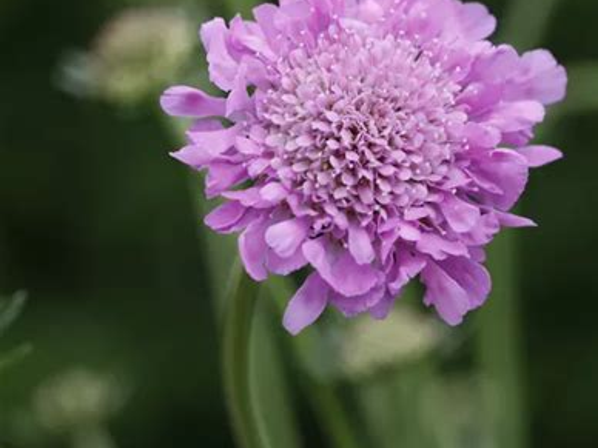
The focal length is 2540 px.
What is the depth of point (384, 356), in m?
0.398
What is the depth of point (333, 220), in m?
0.312
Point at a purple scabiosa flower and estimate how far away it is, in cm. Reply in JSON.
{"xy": [366, 136], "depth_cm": 31.9}
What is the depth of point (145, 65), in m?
0.395
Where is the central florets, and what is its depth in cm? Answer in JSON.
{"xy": [361, 125], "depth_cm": 31.9}
